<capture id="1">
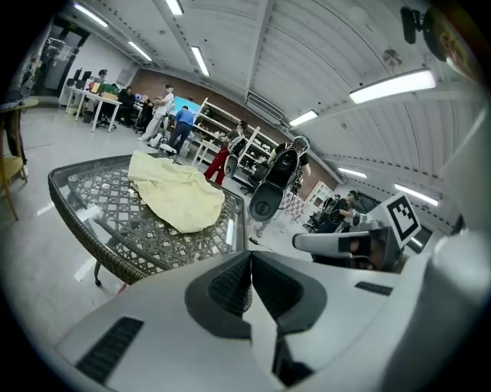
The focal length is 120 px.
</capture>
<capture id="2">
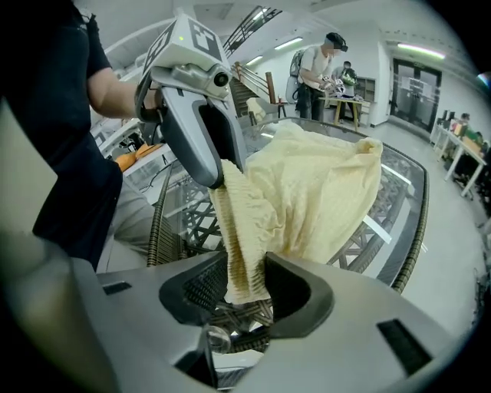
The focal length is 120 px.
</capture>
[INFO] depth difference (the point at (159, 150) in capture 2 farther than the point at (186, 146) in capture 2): 0.92 meters.
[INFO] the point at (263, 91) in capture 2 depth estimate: 3.25 meters.
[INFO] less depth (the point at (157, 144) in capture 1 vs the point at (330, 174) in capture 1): The point at (157, 144) in capture 1.
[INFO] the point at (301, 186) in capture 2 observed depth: 0.15 meters.
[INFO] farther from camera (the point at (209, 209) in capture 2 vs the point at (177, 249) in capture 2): The point at (209, 209) in capture 2.
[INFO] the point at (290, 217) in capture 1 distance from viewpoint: 2.25 meters.
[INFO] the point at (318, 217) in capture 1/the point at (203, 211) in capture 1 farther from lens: The point at (318, 217) in capture 1.
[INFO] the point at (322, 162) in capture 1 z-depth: 4.34 meters.
